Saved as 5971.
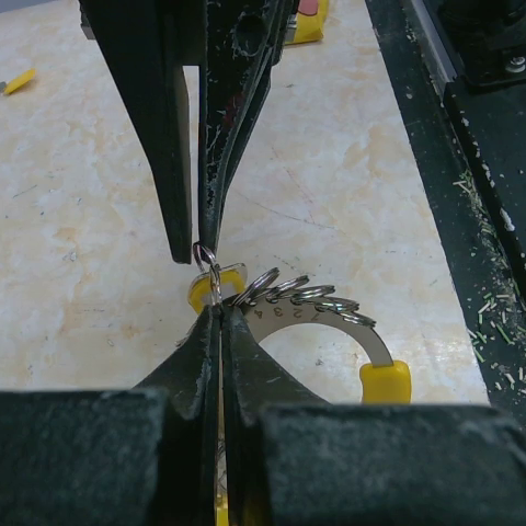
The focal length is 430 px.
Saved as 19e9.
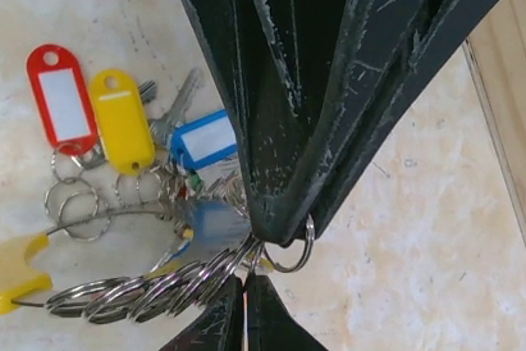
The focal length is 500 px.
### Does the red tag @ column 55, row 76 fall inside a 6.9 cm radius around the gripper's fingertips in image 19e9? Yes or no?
no

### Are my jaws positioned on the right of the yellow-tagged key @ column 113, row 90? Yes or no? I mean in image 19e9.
yes

